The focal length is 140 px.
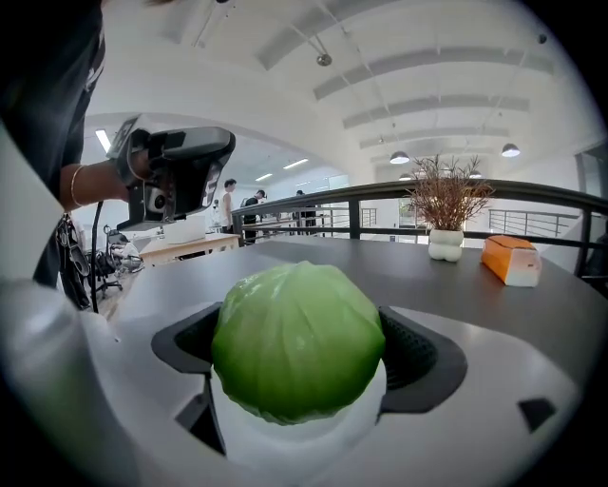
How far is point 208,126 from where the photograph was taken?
1385 millimetres

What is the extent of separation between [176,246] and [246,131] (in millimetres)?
1865

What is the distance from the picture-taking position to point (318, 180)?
18.206 feet

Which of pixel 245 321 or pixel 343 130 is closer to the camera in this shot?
pixel 245 321

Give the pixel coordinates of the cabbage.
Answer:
(297, 356)

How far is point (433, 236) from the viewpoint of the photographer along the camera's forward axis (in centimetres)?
30.7

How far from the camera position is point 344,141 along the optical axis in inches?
159.54

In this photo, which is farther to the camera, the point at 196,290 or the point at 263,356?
the point at 196,290

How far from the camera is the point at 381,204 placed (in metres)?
5.90

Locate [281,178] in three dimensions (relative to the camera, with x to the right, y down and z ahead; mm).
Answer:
(-938, -2861, 6434)

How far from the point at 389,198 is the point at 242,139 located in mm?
5158

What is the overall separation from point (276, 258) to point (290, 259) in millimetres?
51

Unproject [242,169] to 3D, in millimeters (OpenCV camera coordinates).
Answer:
(-2931, -3454, 6470)

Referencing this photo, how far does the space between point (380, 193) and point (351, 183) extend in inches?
187.03

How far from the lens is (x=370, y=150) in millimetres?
4904

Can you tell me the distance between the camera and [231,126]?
1.54 meters

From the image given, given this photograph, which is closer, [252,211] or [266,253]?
[266,253]

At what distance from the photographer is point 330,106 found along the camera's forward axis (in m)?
2.89
